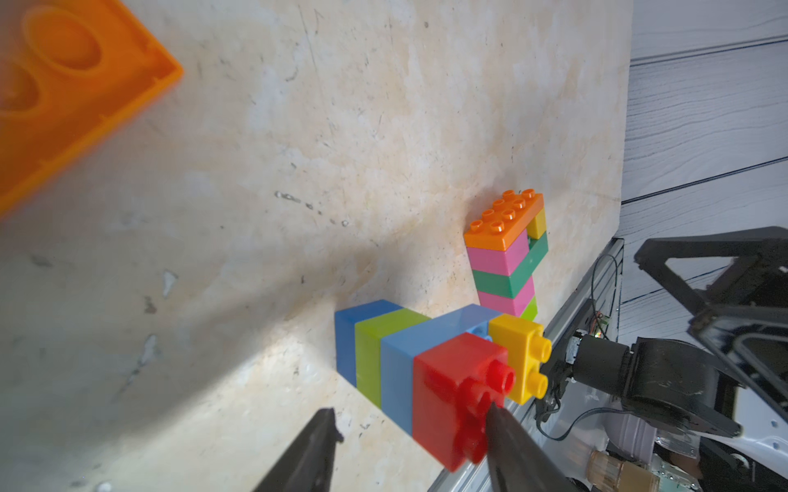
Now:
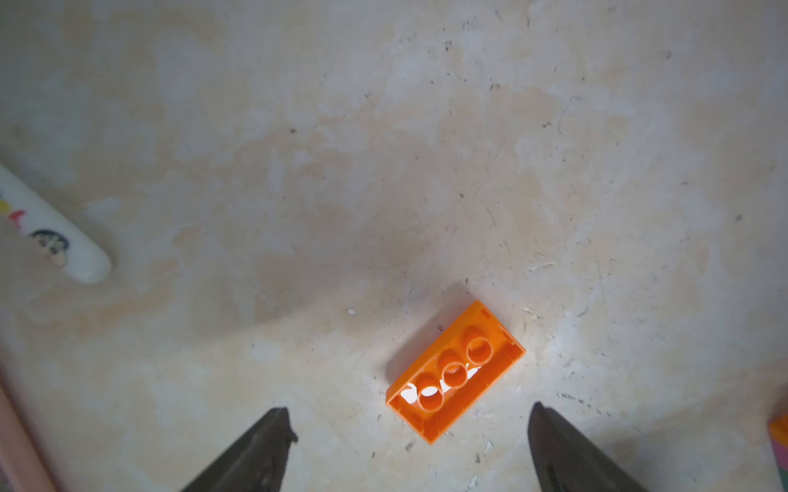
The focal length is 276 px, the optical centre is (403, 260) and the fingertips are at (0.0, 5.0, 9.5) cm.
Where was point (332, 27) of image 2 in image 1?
out of view
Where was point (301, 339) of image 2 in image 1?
out of view
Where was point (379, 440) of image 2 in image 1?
out of view
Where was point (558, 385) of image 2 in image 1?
[276, 181]
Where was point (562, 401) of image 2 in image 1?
[283, 205]
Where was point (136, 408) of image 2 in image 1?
out of view
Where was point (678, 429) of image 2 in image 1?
[408, 240]
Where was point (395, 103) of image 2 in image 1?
out of view
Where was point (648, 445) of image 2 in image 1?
[386, 259]
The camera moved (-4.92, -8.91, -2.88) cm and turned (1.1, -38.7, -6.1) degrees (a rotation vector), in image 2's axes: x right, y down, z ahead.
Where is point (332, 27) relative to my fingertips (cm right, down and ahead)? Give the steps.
Same point in image 1: out of view, so can't triangulate
Estimated depth ≈ 11.4 cm
Right of the camera ≈ -2.9 cm
Down from the camera ≈ -9.0 cm
From the fingertips = (right, down, depth) - fingertips = (-2.9, -9.0, 11.4) - (0.0, 5.0, 9.5) = (-2.9, -14.0, 1.9) cm
Would the fingertips close on that exact spot? no
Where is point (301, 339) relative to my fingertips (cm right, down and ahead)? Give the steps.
Same point in image 1: out of view, so can't triangulate
Estimated depth ≈ 13.4 cm
Right of the camera ≈ -5.0 cm
Down from the camera ≈ 3.6 cm
From the fingertips = (right, down, depth) - fingertips = (-5.0, 3.6, 13.4) - (0.0, 5.0, 9.5) = (-5.0, -1.4, 3.9) cm
Would the fingertips close on that exact spot? no
